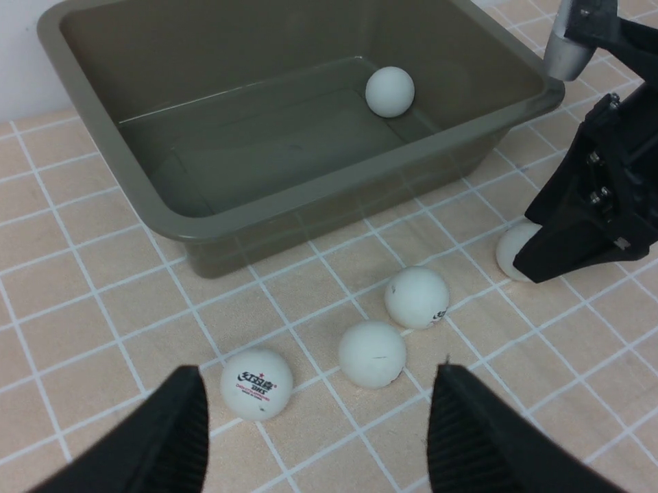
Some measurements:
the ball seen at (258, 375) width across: 38 millimetres
